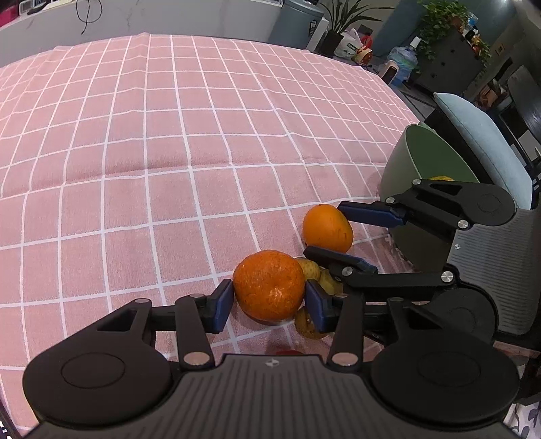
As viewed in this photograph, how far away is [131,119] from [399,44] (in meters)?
2.730

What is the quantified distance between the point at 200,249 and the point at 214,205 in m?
0.034

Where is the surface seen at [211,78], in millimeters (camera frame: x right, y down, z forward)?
(-70, -169, 251)

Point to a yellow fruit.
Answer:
(440, 178)

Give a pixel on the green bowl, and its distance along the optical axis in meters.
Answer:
(399, 172), 0.206 meters

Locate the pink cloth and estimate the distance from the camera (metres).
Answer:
[169,135], 0.188 metres

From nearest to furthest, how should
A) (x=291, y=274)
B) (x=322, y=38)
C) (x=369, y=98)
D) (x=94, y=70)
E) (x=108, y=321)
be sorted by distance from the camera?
1. (x=108, y=321)
2. (x=291, y=274)
3. (x=94, y=70)
4. (x=369, y=98)
5. (x=322, y=38)

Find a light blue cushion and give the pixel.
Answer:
(480, 135)

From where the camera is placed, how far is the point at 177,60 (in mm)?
253

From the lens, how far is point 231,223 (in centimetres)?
16.8

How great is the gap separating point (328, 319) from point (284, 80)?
310mm

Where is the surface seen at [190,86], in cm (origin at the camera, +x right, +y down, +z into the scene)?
(-8.7, -14.9, 23.2)

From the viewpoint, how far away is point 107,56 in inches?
8.78

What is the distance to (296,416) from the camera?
4.1 cm

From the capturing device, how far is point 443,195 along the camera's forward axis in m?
0.138

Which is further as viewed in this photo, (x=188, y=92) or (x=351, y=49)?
(x=351, y=49)

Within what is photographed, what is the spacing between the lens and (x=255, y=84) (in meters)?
0.271

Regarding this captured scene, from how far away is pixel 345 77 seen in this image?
39.4 cm

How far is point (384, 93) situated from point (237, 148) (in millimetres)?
406

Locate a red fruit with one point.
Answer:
(287, 352)

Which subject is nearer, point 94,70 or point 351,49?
point 94,70

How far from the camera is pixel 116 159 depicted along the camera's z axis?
16.0 centimetres
